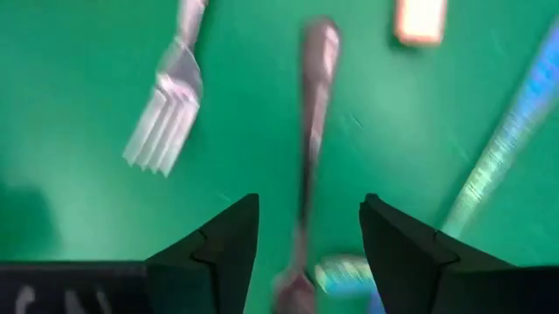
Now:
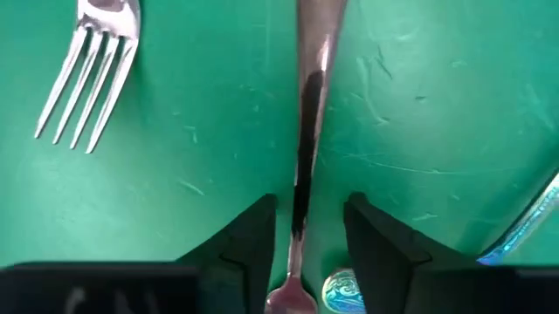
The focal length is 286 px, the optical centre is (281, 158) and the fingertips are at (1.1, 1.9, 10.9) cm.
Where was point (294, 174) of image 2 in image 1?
[297, 187]
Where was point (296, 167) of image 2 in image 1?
[298, 183]
